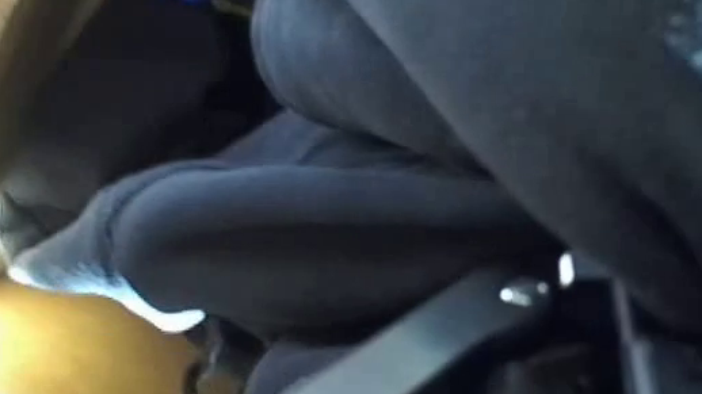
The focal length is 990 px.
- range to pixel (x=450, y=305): 0.120 metres
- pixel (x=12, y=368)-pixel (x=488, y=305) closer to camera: pixel (x=488, y=305)
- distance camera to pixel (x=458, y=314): 0.118 metres
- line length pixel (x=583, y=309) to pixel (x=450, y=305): 0.019 metres
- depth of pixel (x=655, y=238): 0.110 metres
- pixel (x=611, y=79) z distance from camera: 0.106 metres
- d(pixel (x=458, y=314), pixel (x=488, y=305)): 0.004 metres
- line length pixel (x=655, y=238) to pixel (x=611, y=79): 0.019 metres
